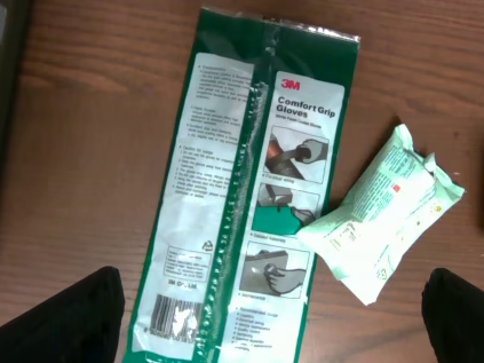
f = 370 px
To line the wipes pack at column 403, row 192 up vertically with the barcode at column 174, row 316 in the picture, must the wipes pack at column 403, row 192 slide to the left?
Answer: yes
Dragging the mouse pointer from the wipes pack at column 403, row 192 to the green glove pack at column 220, row 309 in this image, which way would it move, right or left?
Answer: left
Suppose you tipped the photo onto its side so its top edge faced right. Which of the barcode or the wipes pack at column 403, row 192 would sit nearer the left edge?
Answer: the barcode
Calling sorted(objects, key=lambda o: o.y) on pixel coordinates with y pointing down, which is last, the barcode or the wipes pack at column 403, row 192?
Answer: the barcode
